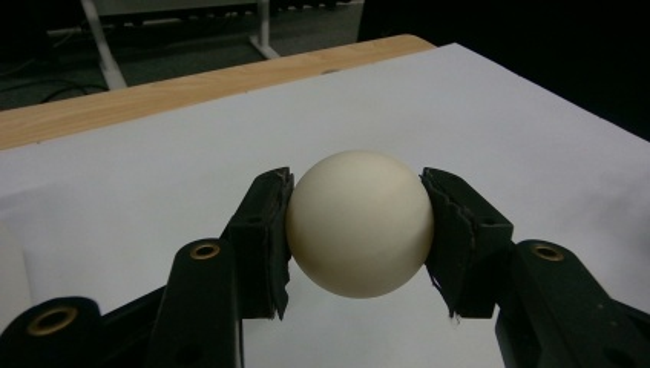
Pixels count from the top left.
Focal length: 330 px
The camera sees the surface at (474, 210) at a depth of 66 mm.
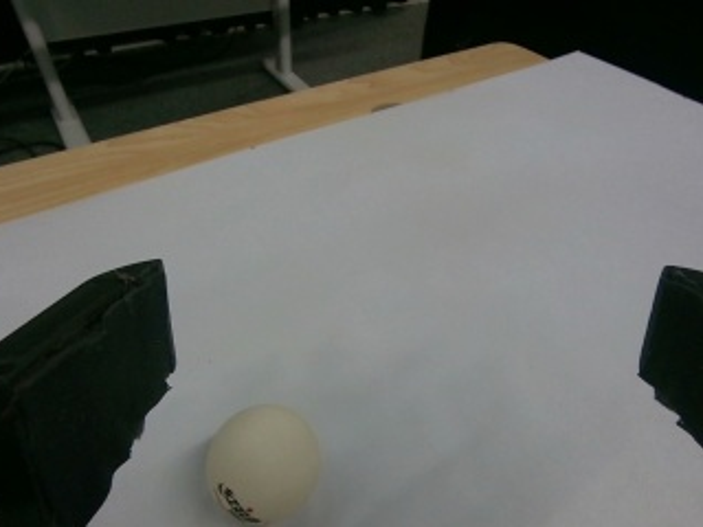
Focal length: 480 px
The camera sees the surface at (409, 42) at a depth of 2166 mm.
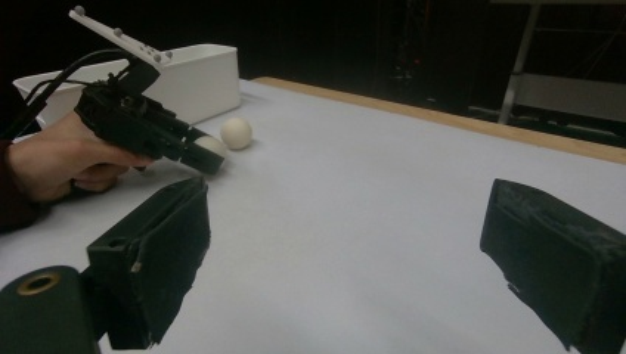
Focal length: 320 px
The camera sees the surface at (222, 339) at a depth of 199 mm.
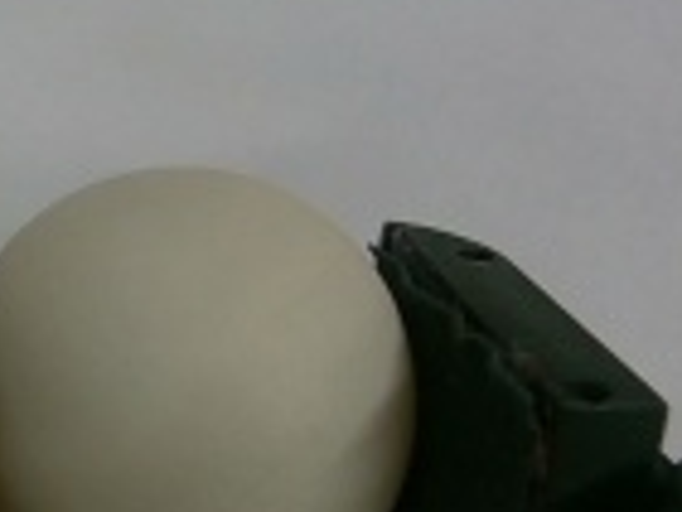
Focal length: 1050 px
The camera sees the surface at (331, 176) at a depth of 139 mm.
